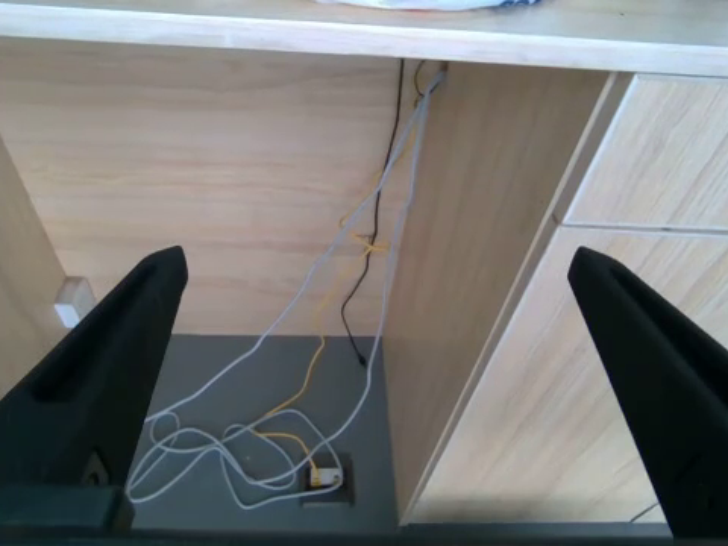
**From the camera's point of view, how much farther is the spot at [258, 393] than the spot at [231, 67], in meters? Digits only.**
0.38

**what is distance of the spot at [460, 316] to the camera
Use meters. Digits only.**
0.65

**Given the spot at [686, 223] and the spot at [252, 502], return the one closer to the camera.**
spot at [686, 223]

